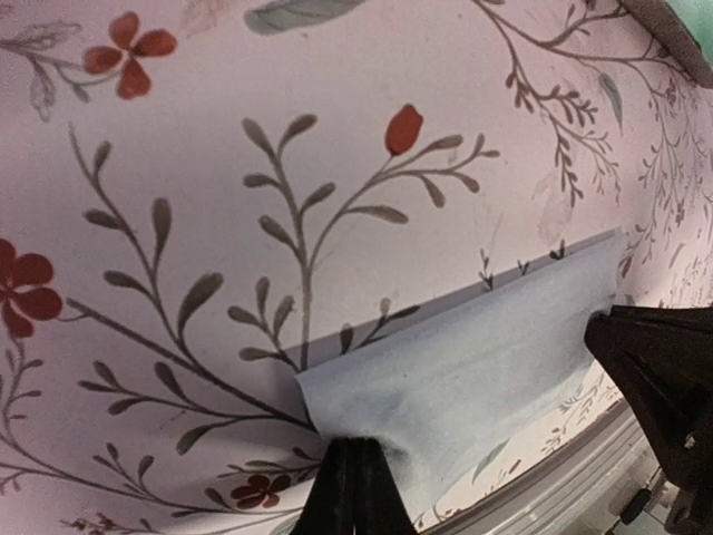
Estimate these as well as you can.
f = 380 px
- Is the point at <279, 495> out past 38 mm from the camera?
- yes
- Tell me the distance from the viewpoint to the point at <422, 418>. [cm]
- Maybe 10.2 cm.
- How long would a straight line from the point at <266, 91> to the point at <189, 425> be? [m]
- It's about 0.070 m.
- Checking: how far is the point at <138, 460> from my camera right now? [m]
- That's 0.070 m.
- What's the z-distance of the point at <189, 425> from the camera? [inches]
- Close to 2.9 in.
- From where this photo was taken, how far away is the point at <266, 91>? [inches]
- Close to 2.4 in.
